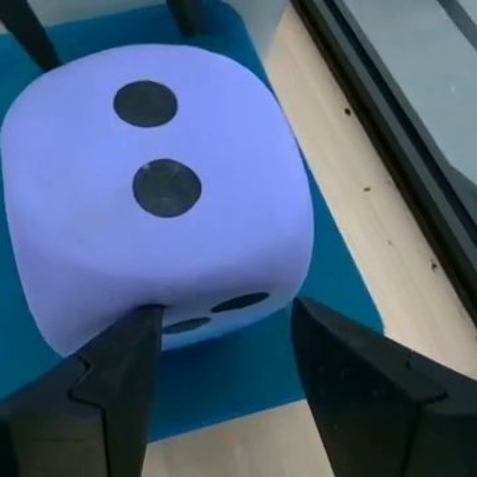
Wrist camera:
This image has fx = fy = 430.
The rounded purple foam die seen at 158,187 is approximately 0.072 m in width.
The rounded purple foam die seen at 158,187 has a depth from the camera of 0.101 m.
